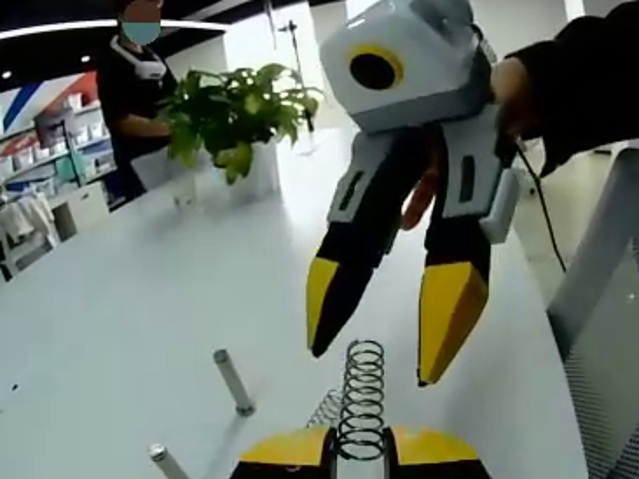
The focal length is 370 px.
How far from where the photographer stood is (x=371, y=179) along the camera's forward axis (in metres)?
0.189

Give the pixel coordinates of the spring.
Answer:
[360,392]

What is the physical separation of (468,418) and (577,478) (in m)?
0.087

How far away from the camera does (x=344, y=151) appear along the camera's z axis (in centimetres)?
120.0

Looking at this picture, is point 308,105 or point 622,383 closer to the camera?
point 622,383

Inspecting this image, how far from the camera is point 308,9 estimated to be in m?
4.124

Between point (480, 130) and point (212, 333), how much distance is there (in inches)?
12.52

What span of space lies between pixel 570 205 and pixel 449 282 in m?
2.663

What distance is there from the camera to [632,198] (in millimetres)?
203

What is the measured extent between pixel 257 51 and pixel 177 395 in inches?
192.65

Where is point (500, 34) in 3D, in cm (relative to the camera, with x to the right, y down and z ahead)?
(205.3, -246.1, 346.2)

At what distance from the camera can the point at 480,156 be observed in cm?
15.2

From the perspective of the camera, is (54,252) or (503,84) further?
(54,252)

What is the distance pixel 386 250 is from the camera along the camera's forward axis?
0.634 ft

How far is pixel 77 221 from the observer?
2.295 m

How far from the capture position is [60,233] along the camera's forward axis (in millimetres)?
2222

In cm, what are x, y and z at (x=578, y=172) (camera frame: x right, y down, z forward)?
(241.8, -68.6, 281.0)

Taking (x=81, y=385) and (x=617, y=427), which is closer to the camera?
(x=617, y=427)
